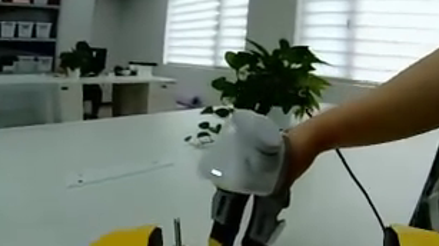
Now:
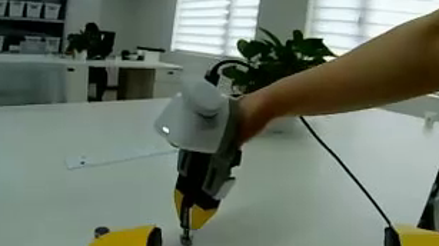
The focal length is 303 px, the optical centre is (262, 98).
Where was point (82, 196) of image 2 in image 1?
[81, 214]
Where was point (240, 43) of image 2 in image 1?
[228, 55]
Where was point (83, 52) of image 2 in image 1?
[76, 70]
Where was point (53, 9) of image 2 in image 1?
[44, 28]
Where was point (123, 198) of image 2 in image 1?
[121, 213]
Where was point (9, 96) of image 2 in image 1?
[5, 118]
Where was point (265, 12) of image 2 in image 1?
[253, 21]
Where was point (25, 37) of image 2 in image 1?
[17, 58]
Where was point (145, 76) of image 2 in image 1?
[138, 91]
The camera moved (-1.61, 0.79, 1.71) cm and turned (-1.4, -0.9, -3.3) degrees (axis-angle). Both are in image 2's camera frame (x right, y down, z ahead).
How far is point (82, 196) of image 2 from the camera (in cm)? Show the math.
In image 1: (81, 214)
Lens distortion: too large to triangulate
Depth by eye ≈ 42.8 cm
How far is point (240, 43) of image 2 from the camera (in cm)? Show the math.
In image 1: (228, 55)
Lens distortion: small
Without the rotation = (228, 55) rotated by (1.4, 0.9, 3.3) degrees = (235, 46)
Shift in x = 235 − 240 = -5 px, too small to triangulate
Depth by eye ≈ 110.3 cm
